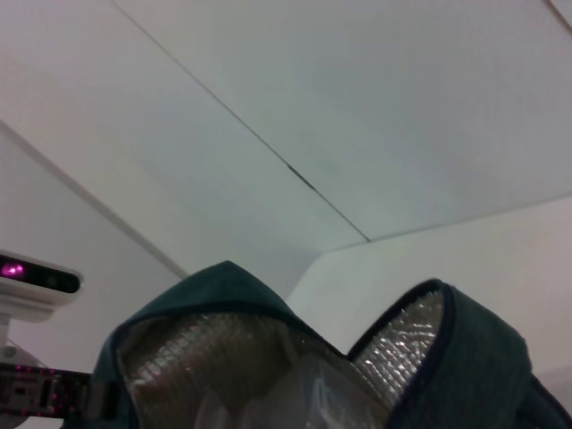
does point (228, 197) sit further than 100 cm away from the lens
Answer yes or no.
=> No
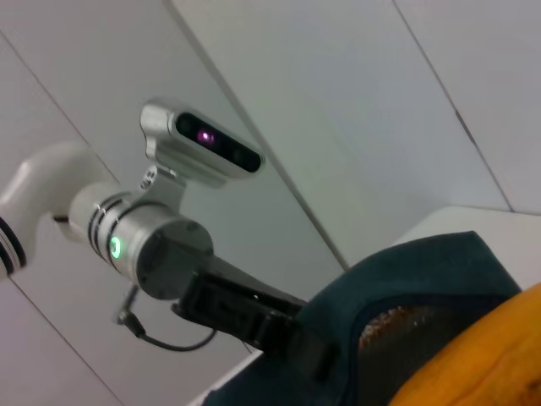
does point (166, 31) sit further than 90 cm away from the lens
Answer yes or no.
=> Yes
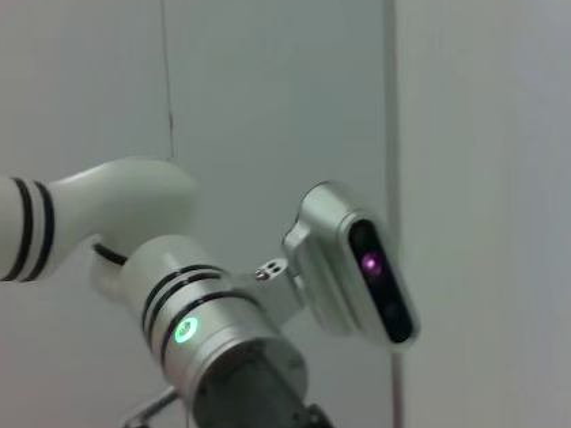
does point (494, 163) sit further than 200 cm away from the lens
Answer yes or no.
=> No
